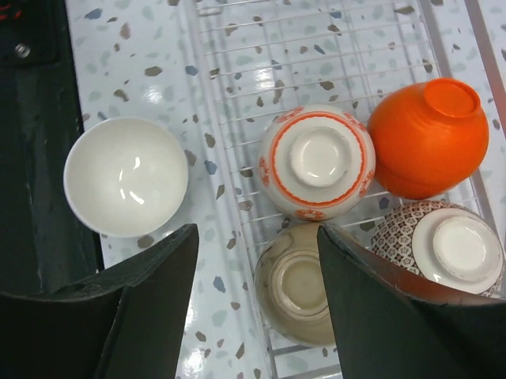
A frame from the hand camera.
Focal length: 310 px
How far apart are the jaw tips and the white bowl at (125, 173) in mm? Tell me briefly.
approx 261 millimetres
